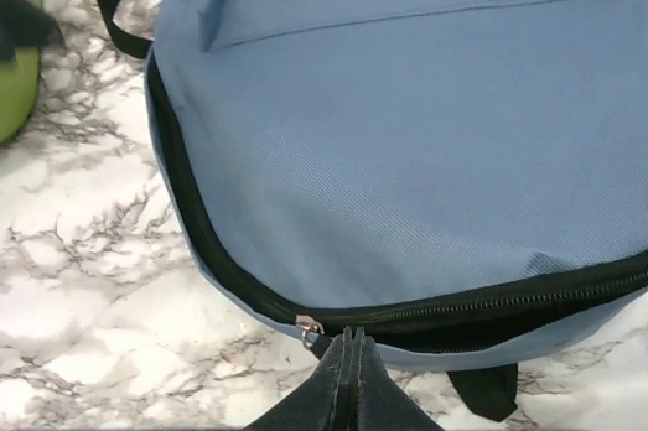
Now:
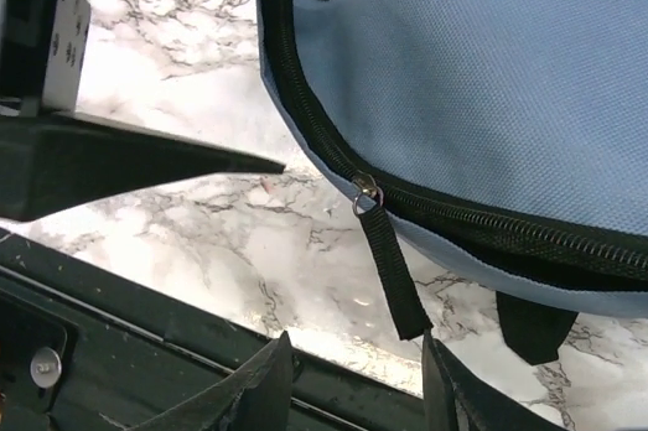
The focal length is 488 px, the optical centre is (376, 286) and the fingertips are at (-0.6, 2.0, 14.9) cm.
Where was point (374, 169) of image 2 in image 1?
[309, 309]
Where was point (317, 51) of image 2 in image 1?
[237, 238]
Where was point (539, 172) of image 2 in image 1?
[418, 268]
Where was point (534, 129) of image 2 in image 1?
[403, 241]
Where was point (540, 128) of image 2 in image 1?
[407, 239]
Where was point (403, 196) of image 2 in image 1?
[337, 321]
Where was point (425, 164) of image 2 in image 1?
[343, 290]
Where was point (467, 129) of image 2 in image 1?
[361, 256]
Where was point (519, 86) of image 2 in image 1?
[382, 216]
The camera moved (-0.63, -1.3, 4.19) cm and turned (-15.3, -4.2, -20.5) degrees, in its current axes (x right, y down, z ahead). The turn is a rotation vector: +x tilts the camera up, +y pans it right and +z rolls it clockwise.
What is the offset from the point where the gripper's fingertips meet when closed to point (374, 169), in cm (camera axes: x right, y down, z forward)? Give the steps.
Match in image 1: (309, 309)
Lens distortion: small, but there's too little parallax to triangulate reliably
Depth by eye: about 17.2 cm
Right of the camera = (x - centre x) * depth / focal length = (374 - 376) * 17.2 / 488 = -0.1 cm
Down from the camera = (y - centre y) * depth / focal length = (169 - 286) * 17.2 / 488 = -4.1 cm
From the fingertips = (right, down, depth) - fingertips = (-0.1, -4.1, 17.2) - (-0.6, 2.0, 14.9) = (0.5, -6.1, 2.3) cm
If I closed now, would that point be between the fingertips? no
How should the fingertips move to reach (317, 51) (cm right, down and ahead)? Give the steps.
Match in image 1: (237, 238)
Lens distortion: small, but there's too little parallax to triangulate reliably
Depth by eye: about 19.3 cm
Right of the camera = (x - centre x) * depth / focal length = (317 - 376) * 19.3 / 488 = -2.3 cm
Down from the camera = (y - centre y) * depth / focal length = (51 - 286) * 19.3 / 488 = -9.3 cm
From the fingertips = (right, down, depth) - fingertips = (-2.3, -9.3, 19.3) - (-0.6, 2.0, 14.9) = (-1.7, -11.3, 4.4) cm
If I closed now, would that point be between the fingertips? no
